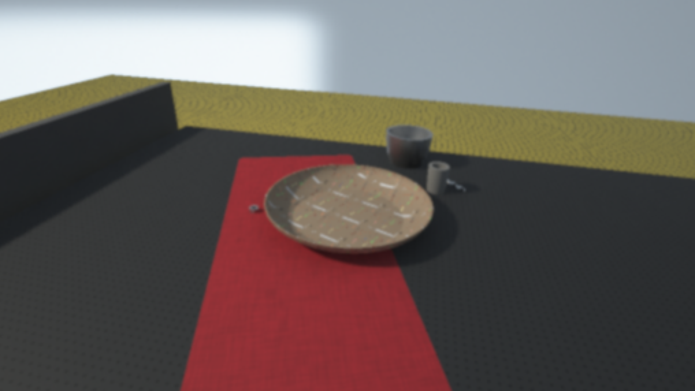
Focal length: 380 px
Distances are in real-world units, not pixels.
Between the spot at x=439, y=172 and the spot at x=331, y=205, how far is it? approx. 19.3 centimetres
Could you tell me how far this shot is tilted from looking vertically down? approx. 61 deg
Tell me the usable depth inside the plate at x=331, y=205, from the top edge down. approx. 3.0 centimetres
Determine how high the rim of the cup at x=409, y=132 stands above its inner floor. approx. 6.0 centimetres
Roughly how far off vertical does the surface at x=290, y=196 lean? approx. 62 deg
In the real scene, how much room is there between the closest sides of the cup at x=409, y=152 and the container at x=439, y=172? approx. 6.5 centimetres
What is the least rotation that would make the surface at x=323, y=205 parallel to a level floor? approx. 0 deg
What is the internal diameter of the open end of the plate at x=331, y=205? approx. 24.8 centimetres
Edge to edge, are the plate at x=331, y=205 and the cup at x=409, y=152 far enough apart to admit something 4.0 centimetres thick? yes
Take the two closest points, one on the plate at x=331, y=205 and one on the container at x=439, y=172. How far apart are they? approx. 4.3 centimetres
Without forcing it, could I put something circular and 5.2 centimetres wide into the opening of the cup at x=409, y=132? yes
